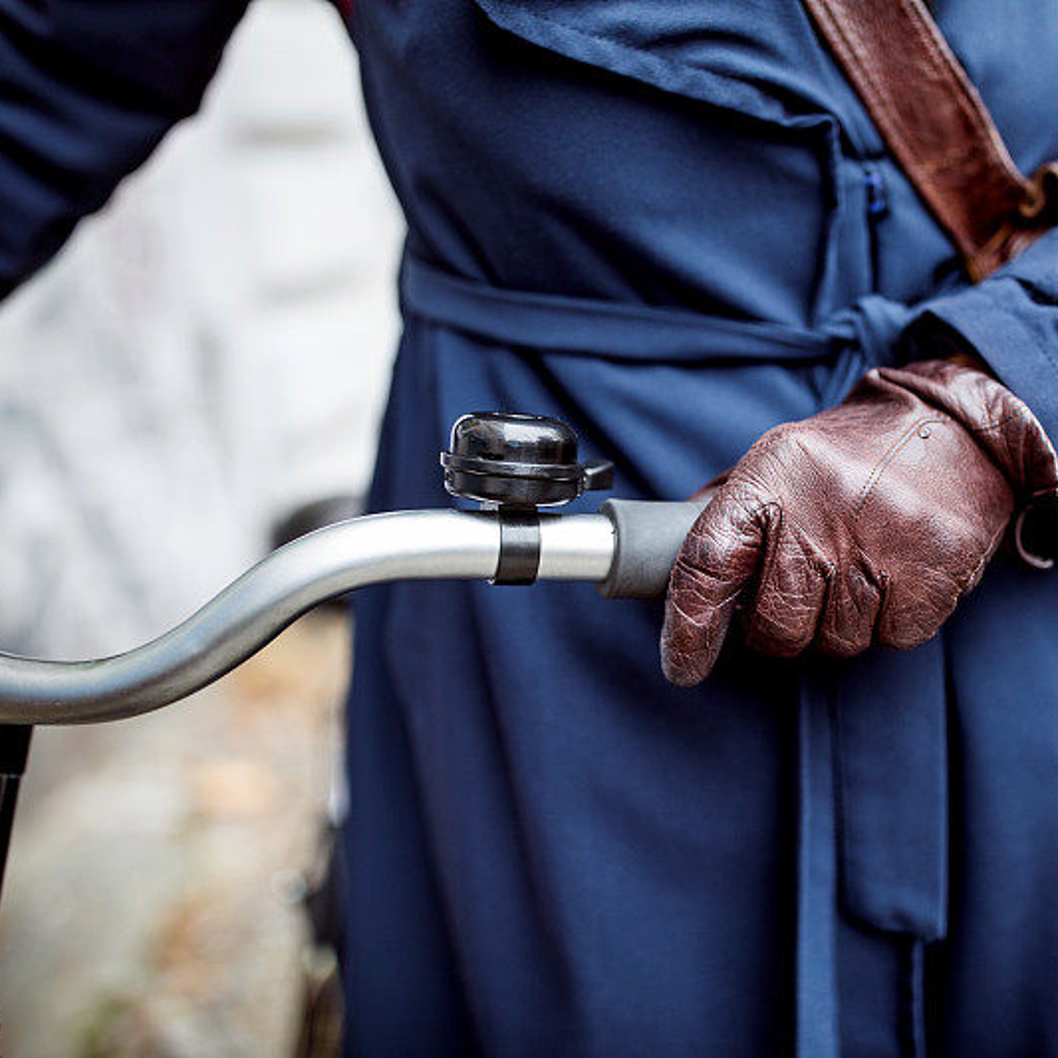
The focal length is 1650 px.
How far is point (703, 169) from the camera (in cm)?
64.8
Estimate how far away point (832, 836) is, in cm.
66.9
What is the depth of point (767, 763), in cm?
67.9
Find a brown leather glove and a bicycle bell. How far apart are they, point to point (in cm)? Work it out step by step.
Brown leather glove: at (858, 519), depth ≈ 58.7 cm
Bicycle bell: at (519, 461), depth ≈ 54.4 cm
Difference across the image ≈ 11.6 cm
Depth difference = 58.7 − 54.4 = 4.3 cm
Straight-line distance = √(difference across the image² + depth difference²) = √(11.6² + 4.3²) = 12.4 cm
